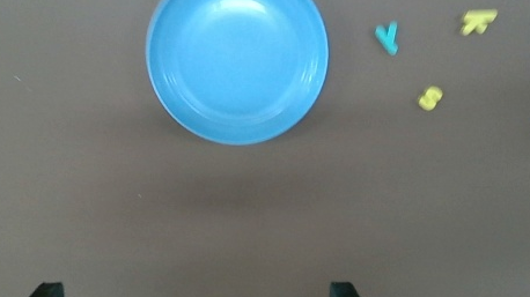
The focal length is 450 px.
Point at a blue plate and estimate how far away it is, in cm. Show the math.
Location: (237, 45)
Opposite edges: (146, 52), (328, 52)
Size in pixels = 328 − 146 = 182 px
True size ≈ 19.7 cm
Depth = focal length × true size ÷ size in pixels = 450 × 19.7 ÷ 182 = 48.7 cm
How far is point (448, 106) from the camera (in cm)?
52.0
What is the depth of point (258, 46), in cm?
50.5
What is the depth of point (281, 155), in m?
0.541
